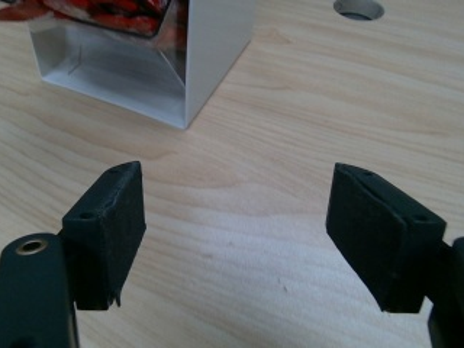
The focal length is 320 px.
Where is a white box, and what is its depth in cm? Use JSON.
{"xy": [121, 71], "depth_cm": 26.0}
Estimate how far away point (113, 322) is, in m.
0.15
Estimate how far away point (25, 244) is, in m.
0.07
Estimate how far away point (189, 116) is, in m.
0.22
